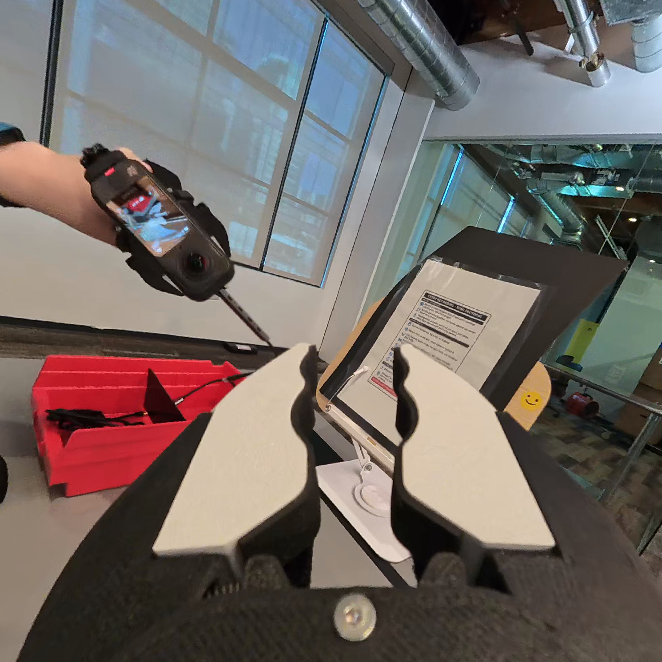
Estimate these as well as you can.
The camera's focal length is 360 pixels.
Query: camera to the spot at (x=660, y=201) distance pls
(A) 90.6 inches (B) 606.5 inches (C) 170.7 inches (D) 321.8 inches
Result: (C)
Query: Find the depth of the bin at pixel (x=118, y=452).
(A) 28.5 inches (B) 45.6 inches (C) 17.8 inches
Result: (C)
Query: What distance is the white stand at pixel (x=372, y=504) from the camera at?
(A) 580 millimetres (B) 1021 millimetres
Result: (A)
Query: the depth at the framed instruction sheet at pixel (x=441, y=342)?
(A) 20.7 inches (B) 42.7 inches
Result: (A)
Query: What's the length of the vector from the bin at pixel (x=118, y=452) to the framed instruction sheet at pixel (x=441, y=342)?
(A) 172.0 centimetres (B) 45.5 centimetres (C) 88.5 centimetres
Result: (B)
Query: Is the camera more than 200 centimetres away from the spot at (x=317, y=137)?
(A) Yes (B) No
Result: (A)
